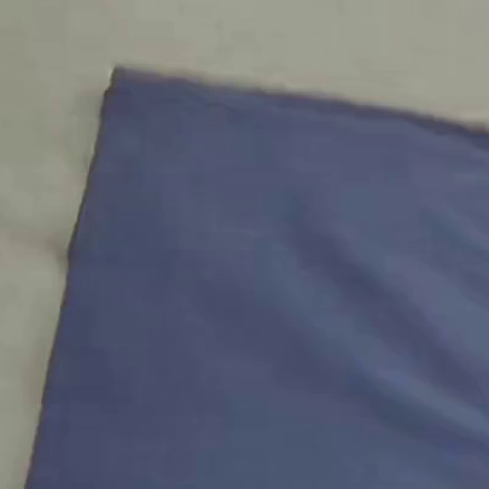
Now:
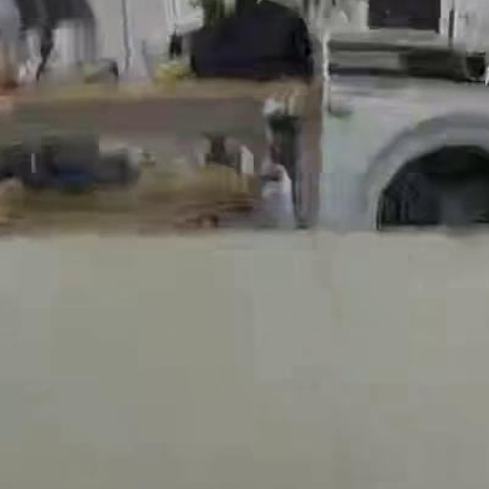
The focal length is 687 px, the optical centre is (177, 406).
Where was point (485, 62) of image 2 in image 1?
out of view
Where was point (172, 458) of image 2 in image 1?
[190, 39]
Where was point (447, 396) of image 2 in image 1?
[454, 46]
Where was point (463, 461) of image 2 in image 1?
[466, 89]
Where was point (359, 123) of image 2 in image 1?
out of view
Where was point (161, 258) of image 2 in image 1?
out of view
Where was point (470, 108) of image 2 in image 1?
out of view
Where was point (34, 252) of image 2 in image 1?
out of view
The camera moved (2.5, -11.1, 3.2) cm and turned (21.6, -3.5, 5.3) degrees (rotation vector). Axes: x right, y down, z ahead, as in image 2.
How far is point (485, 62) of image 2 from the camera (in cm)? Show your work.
Match in image 1: out of view, so can't triangulate
Depth by eye ≈ 110.7 cm
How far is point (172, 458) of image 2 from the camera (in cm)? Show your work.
Match in image 1: (190, 39)
Lens distortion: too large to triangulate
Depth by eye ≈ 45.3 cm
